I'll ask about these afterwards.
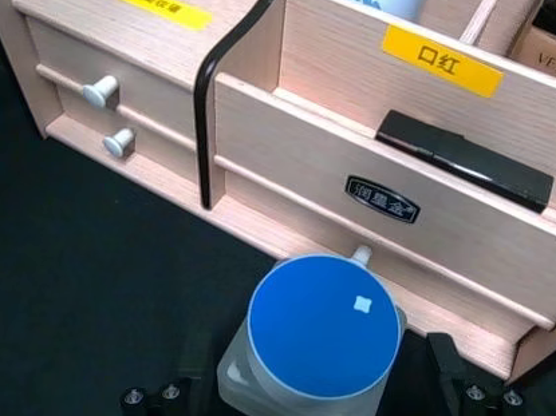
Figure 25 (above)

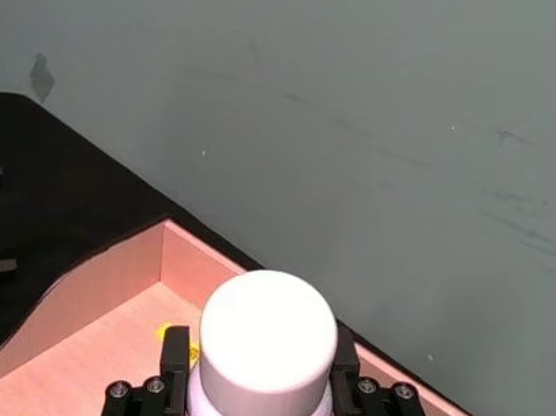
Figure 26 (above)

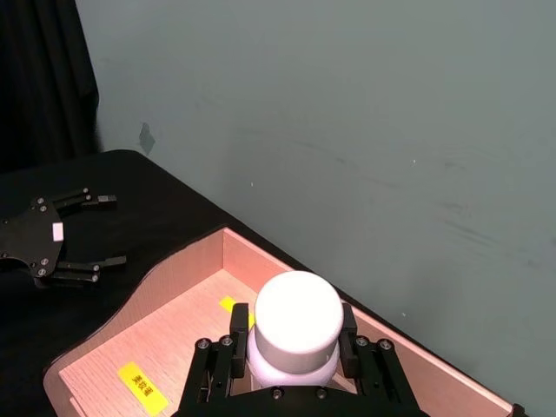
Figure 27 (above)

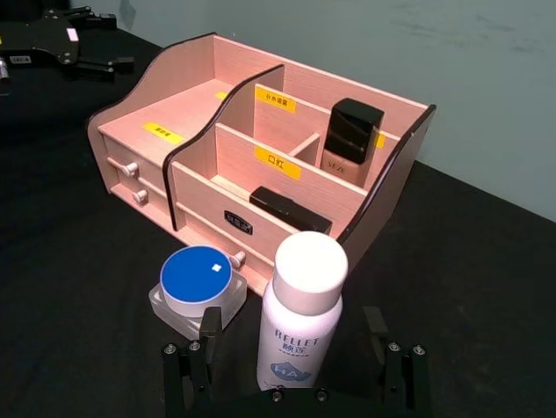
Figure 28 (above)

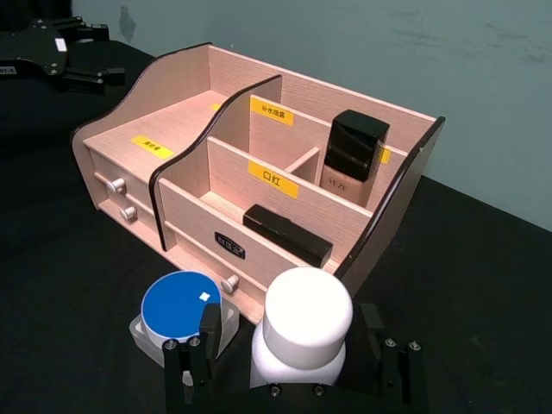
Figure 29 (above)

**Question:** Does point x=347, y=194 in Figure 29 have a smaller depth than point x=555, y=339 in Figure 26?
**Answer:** yes

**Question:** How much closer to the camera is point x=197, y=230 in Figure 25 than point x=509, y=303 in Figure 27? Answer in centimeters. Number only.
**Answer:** 7.8

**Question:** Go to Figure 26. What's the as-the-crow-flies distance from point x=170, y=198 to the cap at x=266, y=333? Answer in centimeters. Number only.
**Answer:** 52.1

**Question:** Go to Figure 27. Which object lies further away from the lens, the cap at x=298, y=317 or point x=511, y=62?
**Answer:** point x=511, y=62

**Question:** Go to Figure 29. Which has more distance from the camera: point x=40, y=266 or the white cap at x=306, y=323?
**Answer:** point x=40, y=266

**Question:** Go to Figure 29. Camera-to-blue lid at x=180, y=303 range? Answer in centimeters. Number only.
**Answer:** 23.0

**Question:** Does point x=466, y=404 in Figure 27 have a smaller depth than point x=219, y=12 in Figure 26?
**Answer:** yes

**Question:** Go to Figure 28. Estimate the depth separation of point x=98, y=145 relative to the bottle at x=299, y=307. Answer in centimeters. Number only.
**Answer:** 19.2

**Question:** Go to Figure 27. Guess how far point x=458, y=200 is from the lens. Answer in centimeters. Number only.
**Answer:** 34.5

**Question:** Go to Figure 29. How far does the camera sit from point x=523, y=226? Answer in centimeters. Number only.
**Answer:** 39.3

